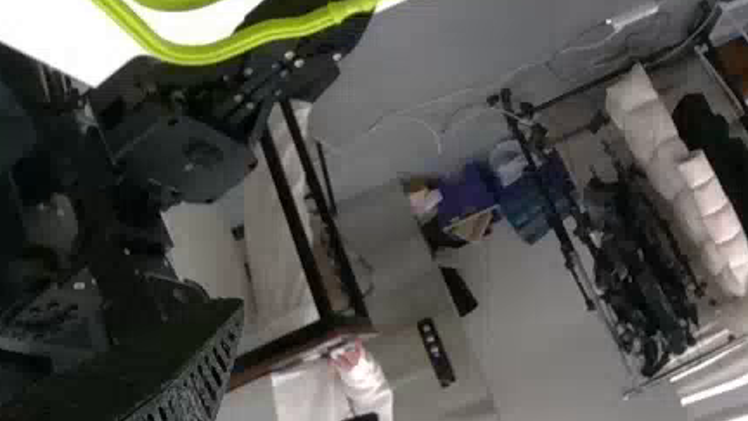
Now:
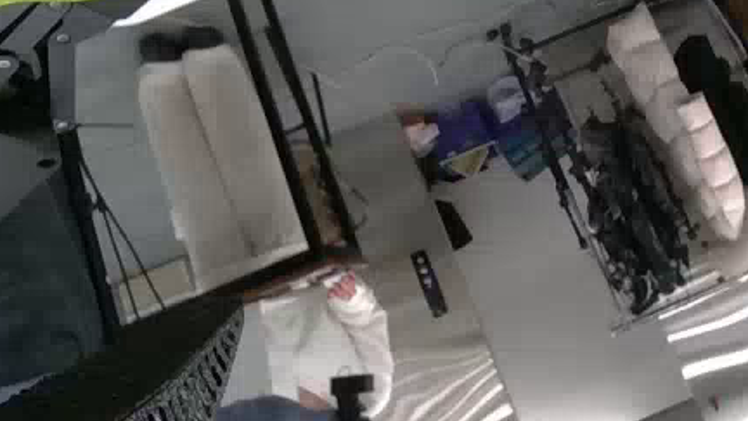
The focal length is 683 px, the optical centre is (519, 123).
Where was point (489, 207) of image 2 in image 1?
[494, 272]
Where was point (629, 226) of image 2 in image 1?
[636, 285]
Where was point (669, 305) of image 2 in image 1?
[680, 366]
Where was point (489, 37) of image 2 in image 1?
[489, 102]
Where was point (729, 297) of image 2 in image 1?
[741, 355]
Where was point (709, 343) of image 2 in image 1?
[722, 405]
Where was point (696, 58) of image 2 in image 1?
[694, 115]
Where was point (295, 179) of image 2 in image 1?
[305, 248]
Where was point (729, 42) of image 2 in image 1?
[726, 99]
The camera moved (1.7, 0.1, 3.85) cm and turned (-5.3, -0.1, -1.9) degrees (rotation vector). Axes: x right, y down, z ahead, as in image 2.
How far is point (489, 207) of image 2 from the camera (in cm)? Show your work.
Match in image 1: (494, 272)
Lens distortion: small
Corrected for the turn = (494, 272) rotated by (5.3, 0.1, 1.9) degrees = (492, 206)
Shift in x = 492 − 489 = 3 px, too small to triangulate
Estimated depth ≈ 501.9 cm
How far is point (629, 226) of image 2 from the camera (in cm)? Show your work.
Match in image 1: (636, 285)
Lens distortion: small
Corrected for the turn = (636, 285) rotated by (5.3, 0.1, 1.9) degrees = (631, 223)
Shift in y = 223 − 226 = -3 px, too small to triangulate
Estimated depth ≈ 312.1 cm
